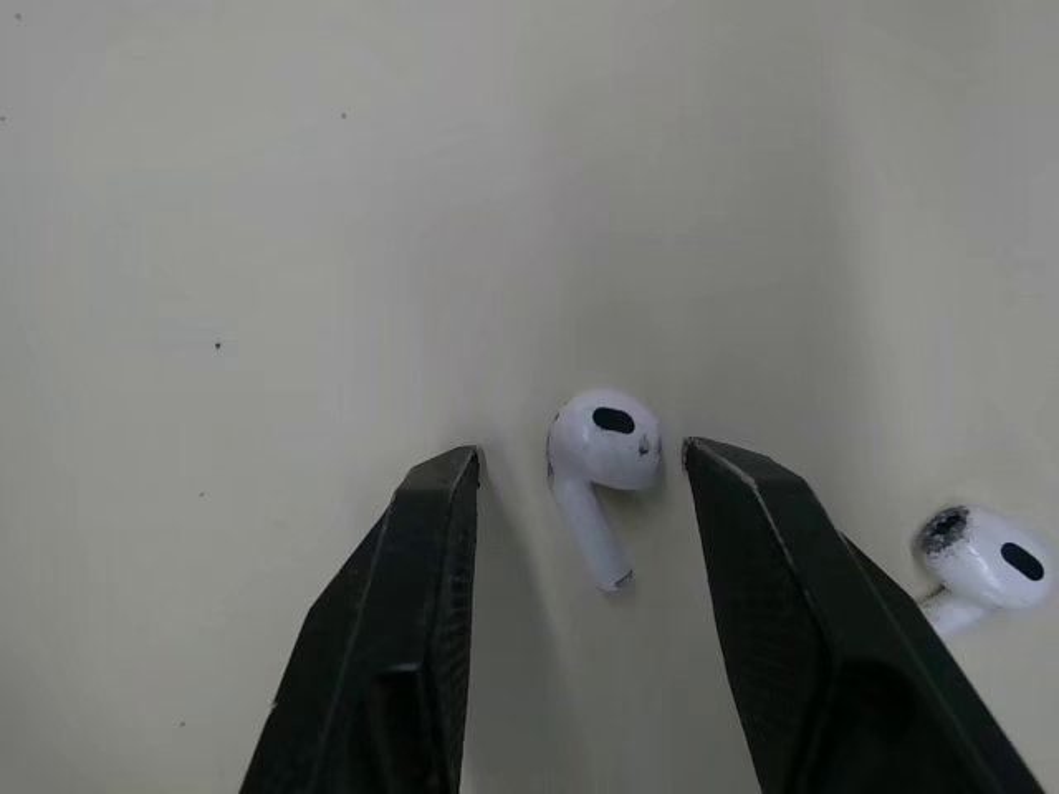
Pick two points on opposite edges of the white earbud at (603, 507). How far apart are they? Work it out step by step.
True span ≈ 3.1 cm
Edges: (603, 389), (603, 589)
Span in pixels = 589 - 389 = 200 px
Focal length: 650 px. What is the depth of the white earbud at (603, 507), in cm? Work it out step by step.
Distance from the camera = focal length · true span / span in pixels = 650 · 3.1 / 200 = 10.1 cm
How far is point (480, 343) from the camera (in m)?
0.101
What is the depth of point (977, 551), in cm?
9.5
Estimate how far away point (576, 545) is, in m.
0.100
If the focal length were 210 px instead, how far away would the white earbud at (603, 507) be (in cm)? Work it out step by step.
Distance from the camera = focal length · true span / span in pixels = 210 · 3.1 / 200 = 3.3 cm
